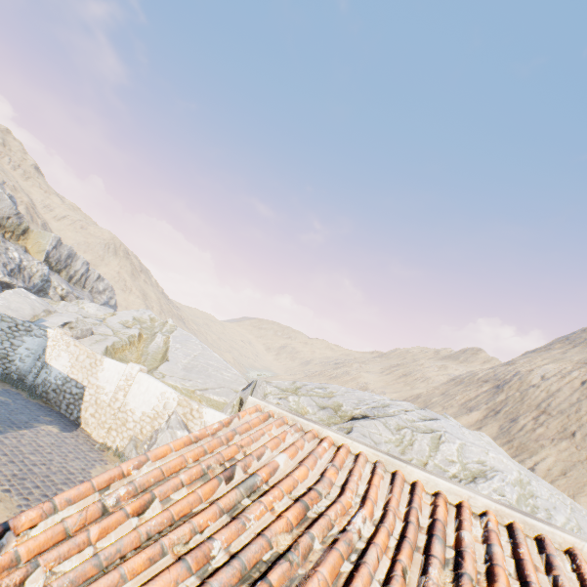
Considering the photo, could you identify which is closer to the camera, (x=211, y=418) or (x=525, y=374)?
(x=211, y=418)

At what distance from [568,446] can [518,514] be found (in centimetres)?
3910

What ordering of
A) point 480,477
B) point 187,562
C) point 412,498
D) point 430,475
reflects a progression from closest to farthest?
point 187,562, point 412,498, point 430,475, point 480,477

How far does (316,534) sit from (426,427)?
13.9 meters

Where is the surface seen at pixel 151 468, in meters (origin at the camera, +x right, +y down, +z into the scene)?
(-1.08, 1.34, 2.37)

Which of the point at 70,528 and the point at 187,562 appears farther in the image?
the point at 70,528

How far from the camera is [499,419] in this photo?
130 ft

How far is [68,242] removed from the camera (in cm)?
7580

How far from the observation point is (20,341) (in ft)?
54.5

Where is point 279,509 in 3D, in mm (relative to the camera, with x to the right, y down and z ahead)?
(-96, 1534, 2203)

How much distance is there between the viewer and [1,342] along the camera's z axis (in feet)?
53.8

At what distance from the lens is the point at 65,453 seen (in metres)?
10.8

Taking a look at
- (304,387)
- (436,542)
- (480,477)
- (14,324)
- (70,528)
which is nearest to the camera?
(70,528)

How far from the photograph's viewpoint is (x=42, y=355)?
16.5m

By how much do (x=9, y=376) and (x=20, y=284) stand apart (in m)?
15.1

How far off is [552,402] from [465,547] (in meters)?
48.3

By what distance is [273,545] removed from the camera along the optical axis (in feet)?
6.16

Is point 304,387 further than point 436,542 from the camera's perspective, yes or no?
Yes

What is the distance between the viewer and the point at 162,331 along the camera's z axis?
2577cm

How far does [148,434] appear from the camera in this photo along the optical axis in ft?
40.1

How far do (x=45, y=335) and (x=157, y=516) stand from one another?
19560 millimetres

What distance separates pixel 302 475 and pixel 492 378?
64.6 m

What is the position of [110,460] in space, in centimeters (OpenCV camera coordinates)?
(-677, 622, 1158)
